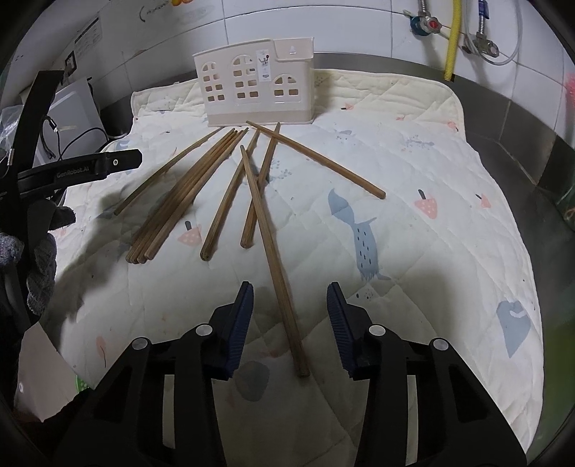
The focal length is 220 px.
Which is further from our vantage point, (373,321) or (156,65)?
(156,65)

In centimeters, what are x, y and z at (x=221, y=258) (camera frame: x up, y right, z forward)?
(-1.9, -5.0, 15.7)

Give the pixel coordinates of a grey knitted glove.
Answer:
(41, 266)

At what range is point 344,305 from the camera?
0.315 feet

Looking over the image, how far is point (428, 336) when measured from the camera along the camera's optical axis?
0.341ft

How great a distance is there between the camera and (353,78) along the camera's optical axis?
0.322 metres

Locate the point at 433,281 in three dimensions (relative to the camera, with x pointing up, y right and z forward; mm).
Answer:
(-35, 99, 128)

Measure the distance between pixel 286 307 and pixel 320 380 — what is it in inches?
1.90

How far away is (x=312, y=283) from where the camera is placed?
0.138 m

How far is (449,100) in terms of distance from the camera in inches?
11.21

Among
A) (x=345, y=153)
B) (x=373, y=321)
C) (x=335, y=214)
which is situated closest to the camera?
(x=373, y=321)

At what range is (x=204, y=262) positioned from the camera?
15.6 centimetres

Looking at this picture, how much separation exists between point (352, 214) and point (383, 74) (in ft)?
1.071

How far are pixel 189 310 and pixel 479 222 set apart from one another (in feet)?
0.848

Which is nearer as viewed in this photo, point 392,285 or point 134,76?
point 392,285

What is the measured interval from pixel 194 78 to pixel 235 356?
1.684ft

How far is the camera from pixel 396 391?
4.6cm

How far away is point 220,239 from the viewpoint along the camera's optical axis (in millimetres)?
169
